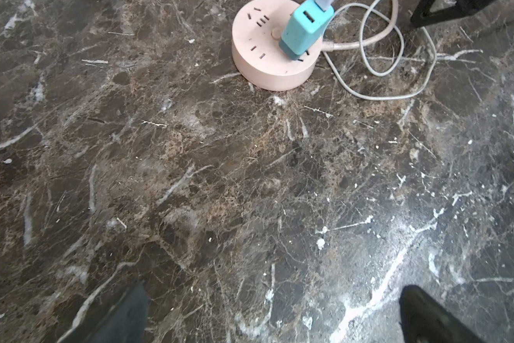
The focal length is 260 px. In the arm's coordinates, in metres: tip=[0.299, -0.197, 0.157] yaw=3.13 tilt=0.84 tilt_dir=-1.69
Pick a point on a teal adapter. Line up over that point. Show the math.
Teal adapter: pixel (309, 20)
Where the gripper would land: (253, 271)
Error right in the image: about 0.043 m
Error up in the image: about 0.197 m
Image right, in the arm's axes = (cos(yaw), sin(yaw)) = (cos(3.13), sin(3.13)) = (-1.000, 0.012)
Image up, in the arm's axes = (-sin(yaw), cos(yaw)) = (-0.012, -1.000)
Move = error right * image right + error up * image up = 0.043 * (-1.000, 0.012) + 0.197 * (-0.012, -1.000) = (-0.045, -0.196) m
Target = tip + move = (0.299, -0.197) + (-0.045, -0.196) = (0.254, -0.393) m
Distance to move = sqrt((-0.045)^2 + (-0.196)^2) = 0.201 m
Already lined up (within 0.02 m)? 0.201 >= 0.02, so no
